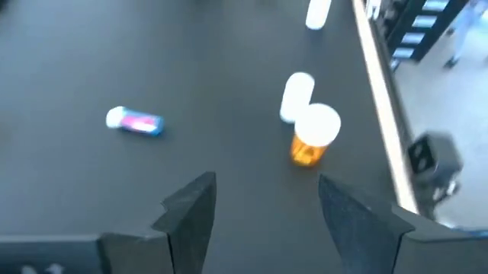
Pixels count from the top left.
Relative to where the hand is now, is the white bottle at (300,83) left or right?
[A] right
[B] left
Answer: [A] right
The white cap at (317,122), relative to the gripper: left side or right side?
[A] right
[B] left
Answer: [A] right
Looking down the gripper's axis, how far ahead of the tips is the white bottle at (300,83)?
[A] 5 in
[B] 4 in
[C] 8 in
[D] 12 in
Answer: [C] 8 in
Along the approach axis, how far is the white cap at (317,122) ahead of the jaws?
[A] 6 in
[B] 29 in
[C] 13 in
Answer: [A] 6 in
